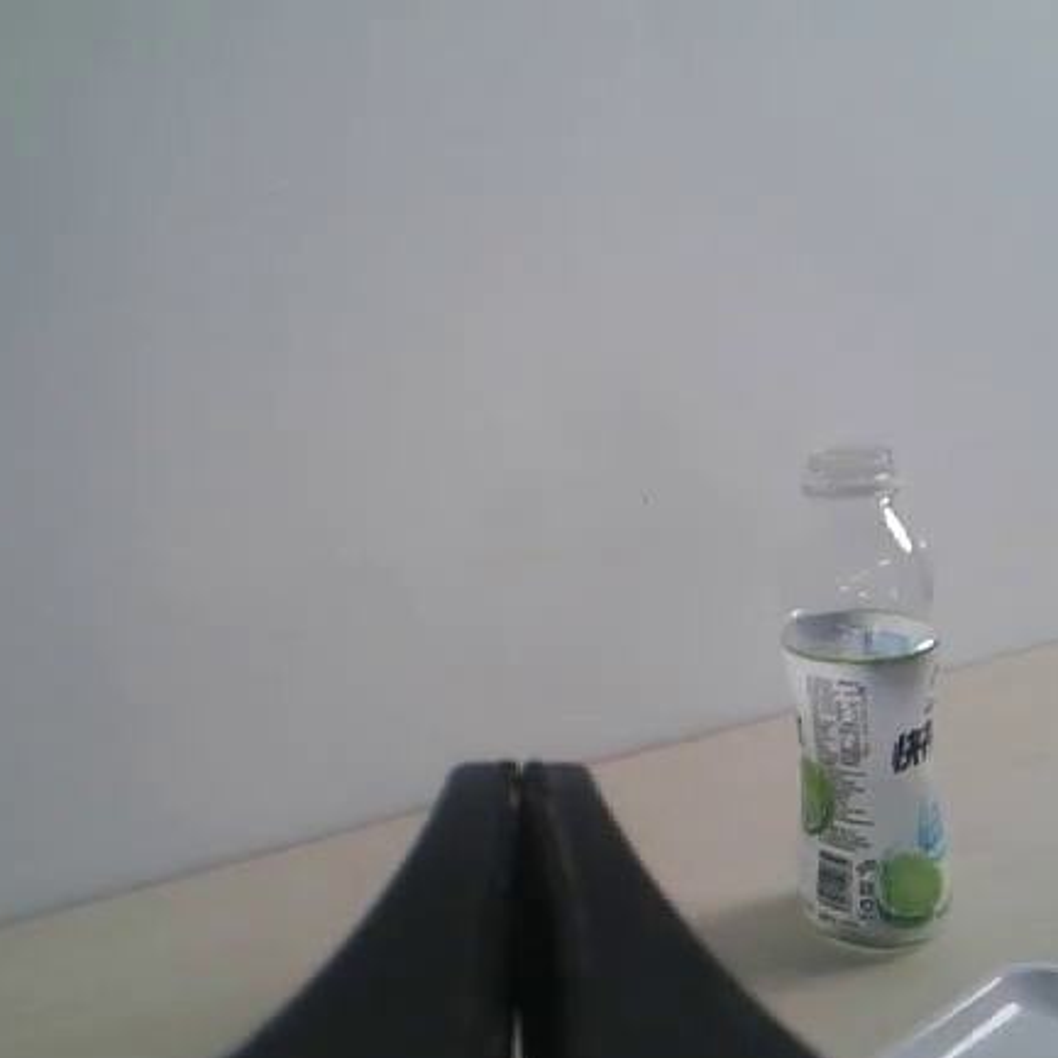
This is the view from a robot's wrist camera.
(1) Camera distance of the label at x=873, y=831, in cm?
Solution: Depth: 54 cm.
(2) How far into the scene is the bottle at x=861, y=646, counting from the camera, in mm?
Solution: About 516 mm.
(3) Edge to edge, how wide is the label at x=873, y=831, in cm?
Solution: roughly 6 cm
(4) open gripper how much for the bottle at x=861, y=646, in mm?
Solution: About 59 mm across.
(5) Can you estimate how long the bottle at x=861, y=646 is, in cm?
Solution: I'd guess 23 cm.
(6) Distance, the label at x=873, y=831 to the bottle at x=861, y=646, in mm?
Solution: Close to 89 mm.
